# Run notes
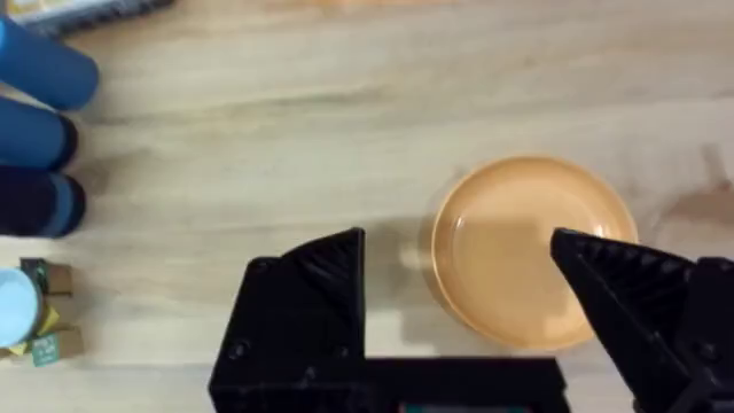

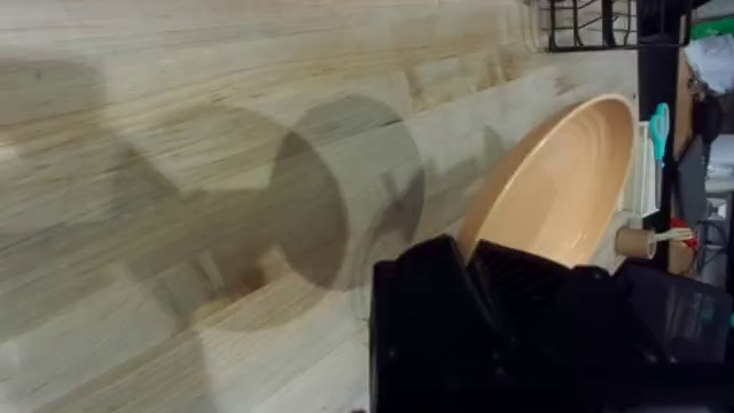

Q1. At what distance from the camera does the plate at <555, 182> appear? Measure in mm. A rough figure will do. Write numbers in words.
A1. two hundred twenty-six millimetres

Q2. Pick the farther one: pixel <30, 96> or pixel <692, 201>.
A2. pixel <692, 201>

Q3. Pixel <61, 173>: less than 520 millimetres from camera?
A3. yes

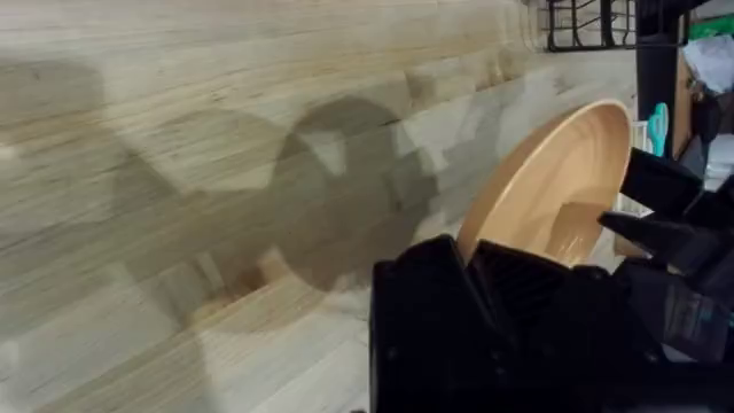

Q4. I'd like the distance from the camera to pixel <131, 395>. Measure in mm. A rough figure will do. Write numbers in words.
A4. two hundred seventy-eight millimetres

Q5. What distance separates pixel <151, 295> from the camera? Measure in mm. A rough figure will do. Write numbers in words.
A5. two hundred eighty-two millimetres

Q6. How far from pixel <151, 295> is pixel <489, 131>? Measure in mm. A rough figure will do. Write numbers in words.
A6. four hundred twenty-two millimetres

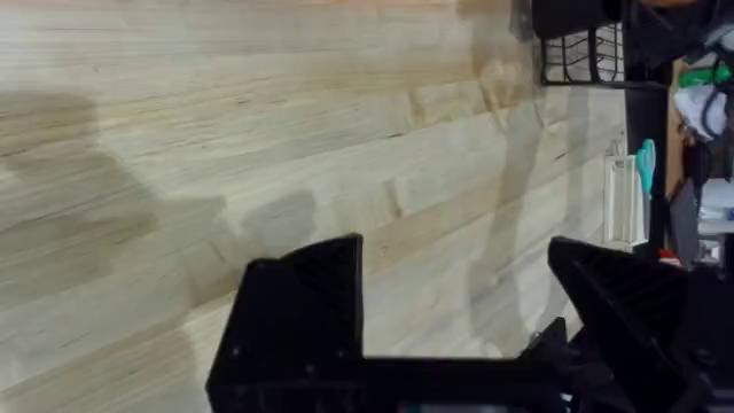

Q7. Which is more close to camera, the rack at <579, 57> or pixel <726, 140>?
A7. the rack at <579, 57>

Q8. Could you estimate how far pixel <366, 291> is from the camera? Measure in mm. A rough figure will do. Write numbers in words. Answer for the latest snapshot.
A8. four hundred forty millimetres

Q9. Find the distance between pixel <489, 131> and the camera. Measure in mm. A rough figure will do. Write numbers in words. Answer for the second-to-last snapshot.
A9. five hundred thirty millimetres

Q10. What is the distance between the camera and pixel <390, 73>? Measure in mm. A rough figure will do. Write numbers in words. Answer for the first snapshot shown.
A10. four hundred forty millimetres

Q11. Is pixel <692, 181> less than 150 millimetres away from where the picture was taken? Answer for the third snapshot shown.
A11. no

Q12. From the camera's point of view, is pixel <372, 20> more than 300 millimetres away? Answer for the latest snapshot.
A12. yes

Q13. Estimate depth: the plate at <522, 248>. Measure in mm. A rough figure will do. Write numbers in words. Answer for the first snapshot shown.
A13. three hundred ninety-seven millimetres

